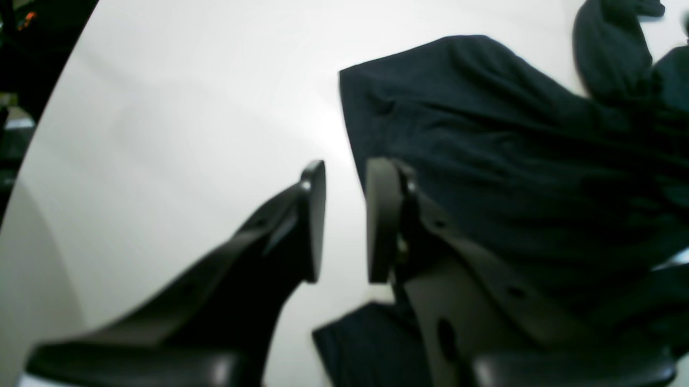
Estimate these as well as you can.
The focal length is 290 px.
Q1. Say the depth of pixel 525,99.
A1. 26.8cm

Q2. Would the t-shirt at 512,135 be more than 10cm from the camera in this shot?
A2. Yes

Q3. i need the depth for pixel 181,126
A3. 28.2cm

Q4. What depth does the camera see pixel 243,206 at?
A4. 24.8cm

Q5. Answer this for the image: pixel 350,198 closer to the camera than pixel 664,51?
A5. Yes

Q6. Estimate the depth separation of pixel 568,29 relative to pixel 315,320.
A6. 9.3cm

